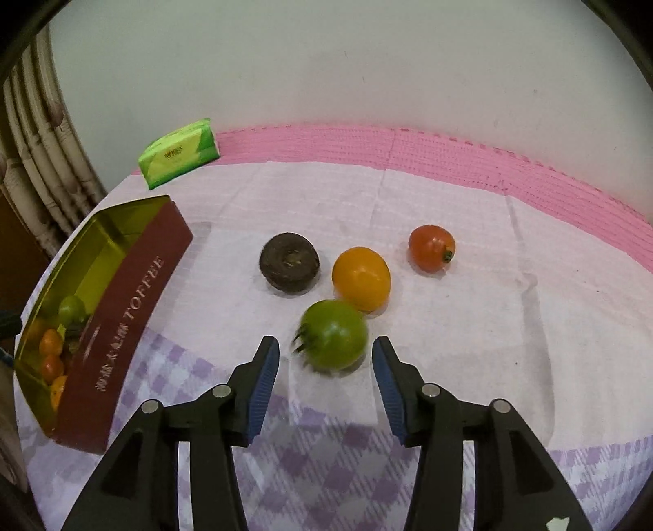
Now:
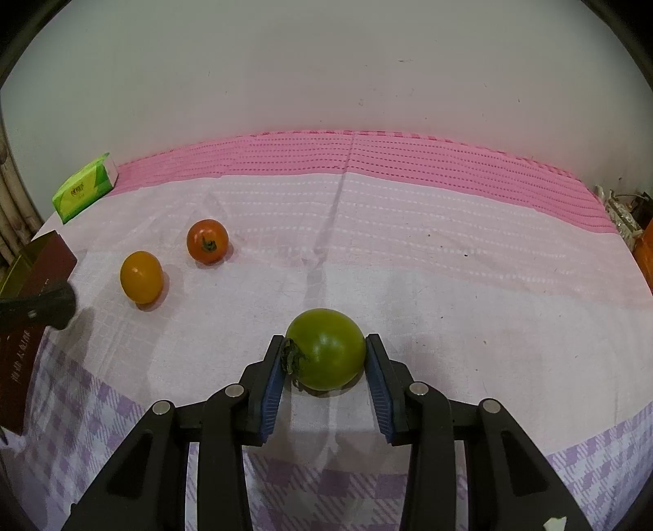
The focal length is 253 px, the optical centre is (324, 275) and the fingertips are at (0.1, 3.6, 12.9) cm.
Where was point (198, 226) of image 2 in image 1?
[426, 231]
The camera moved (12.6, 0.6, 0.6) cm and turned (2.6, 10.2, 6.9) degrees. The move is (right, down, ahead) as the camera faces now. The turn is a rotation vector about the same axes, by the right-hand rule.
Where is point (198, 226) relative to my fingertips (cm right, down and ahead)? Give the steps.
Same point in image 1: (426, 231)
Lens distortion: too large to triangulate
Depth by eye ≈ 15.7 cm
Right of the camera ≈ -8.7 cm
Down from the camera ≈ -3.4 cm
From the fingertips = (right, down, depth) - fingertips = (-8.7, -3.4, 15.7) - (0.1, 3.6, 12.9) = (-8.8, -7.0, 2.8) cm
Between the fingers? no
